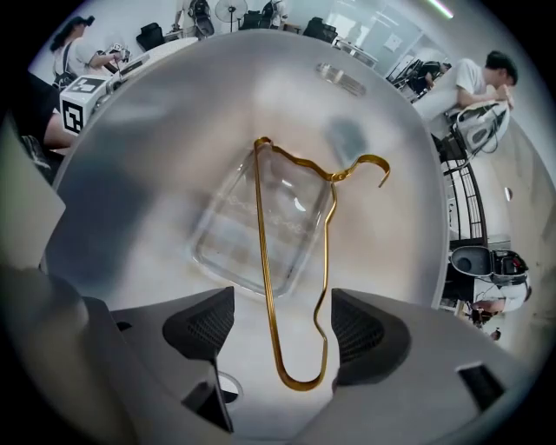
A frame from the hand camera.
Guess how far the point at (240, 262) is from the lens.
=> 24.9 cm.
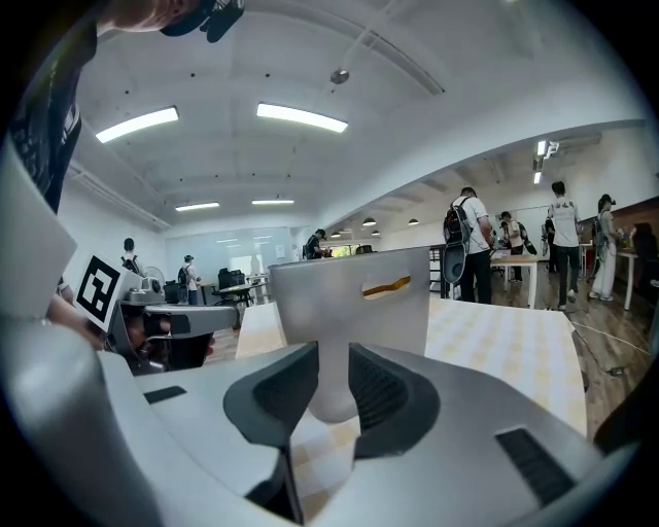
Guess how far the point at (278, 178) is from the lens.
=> 491.2 cm.
